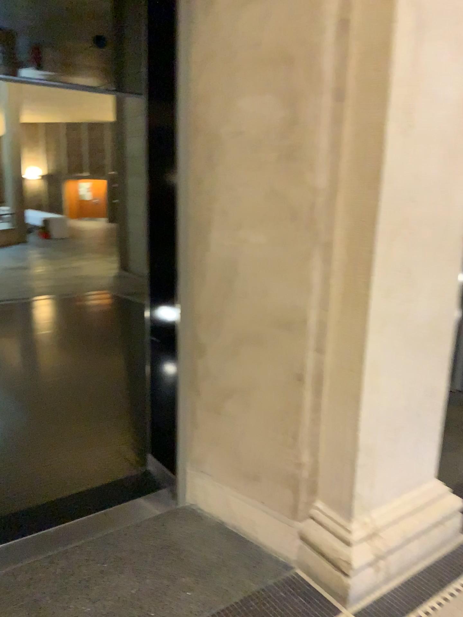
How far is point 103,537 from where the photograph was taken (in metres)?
2.19

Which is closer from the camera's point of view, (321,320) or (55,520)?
(321,320)

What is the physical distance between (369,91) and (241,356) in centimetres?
107

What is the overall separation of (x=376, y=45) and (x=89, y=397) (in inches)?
118

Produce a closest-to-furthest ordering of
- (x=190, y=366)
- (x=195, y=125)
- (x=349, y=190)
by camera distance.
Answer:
1. (x=349, y=190)
2. (x=195, y=125)
3. (x=190, y=366)

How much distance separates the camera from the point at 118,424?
3297 millimetres

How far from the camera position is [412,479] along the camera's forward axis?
2127 mm

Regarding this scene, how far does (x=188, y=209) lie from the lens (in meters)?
2.11

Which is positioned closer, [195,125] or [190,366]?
[195,125]

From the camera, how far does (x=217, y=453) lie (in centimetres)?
226

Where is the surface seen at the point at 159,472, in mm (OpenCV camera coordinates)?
(-366, 876, 2643)

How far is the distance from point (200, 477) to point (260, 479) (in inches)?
14.0

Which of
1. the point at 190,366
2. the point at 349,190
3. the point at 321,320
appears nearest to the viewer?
the point at 349,190

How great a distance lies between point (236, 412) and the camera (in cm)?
215

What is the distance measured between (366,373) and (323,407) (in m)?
0.24

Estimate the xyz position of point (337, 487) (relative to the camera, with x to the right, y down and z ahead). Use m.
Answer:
(0.41, 0.71, 1.98)

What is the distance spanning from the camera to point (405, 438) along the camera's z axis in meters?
2.05

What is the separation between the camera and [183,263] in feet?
7.12

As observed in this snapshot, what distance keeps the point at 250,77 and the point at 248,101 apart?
8cm

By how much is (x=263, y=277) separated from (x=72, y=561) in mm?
1355

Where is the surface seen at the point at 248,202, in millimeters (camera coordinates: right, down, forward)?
(67, -374, 1943)

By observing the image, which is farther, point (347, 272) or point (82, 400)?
point (82, 400)

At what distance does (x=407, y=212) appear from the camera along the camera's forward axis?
176cm
